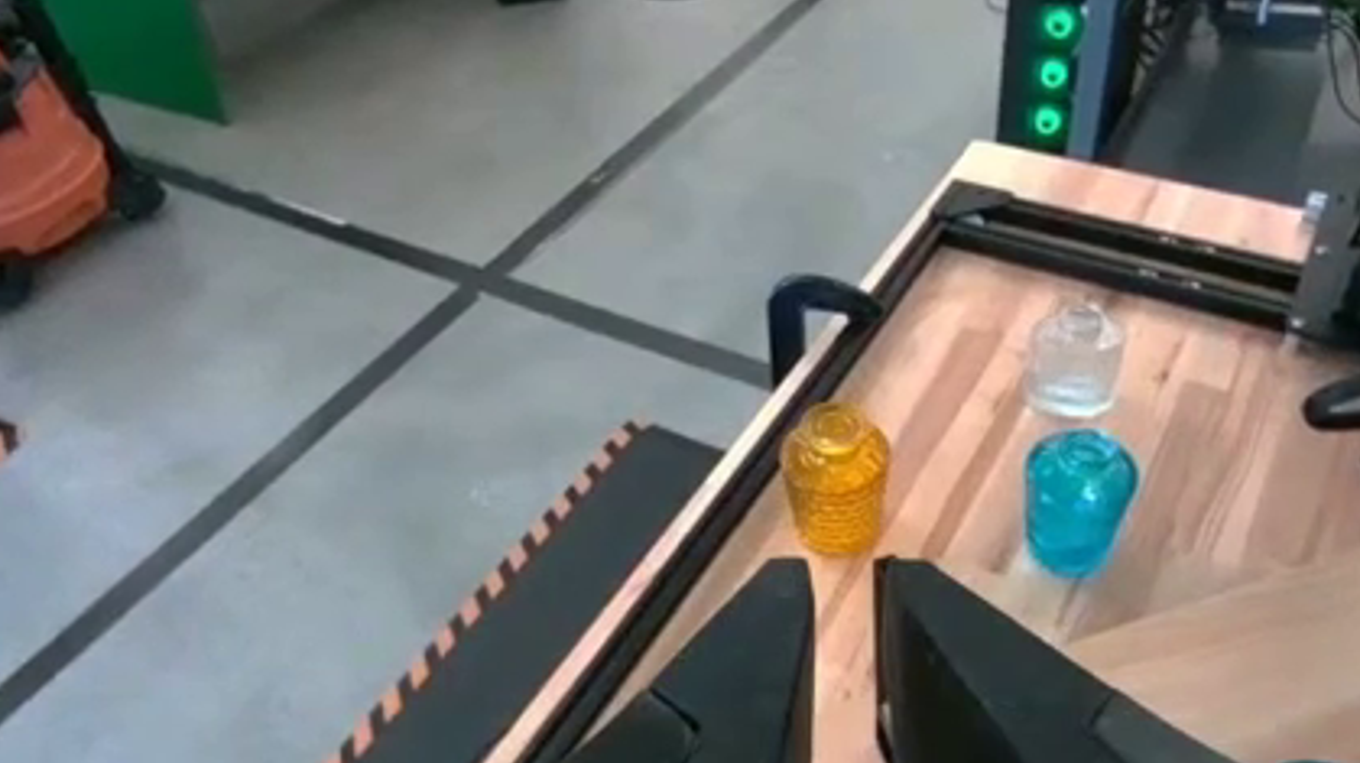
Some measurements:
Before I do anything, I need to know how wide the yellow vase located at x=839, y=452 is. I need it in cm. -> 6.4 cm wide.
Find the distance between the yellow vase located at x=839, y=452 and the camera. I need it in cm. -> The camera is 67.9 cm from the yellow vase located at x=839, y=452.
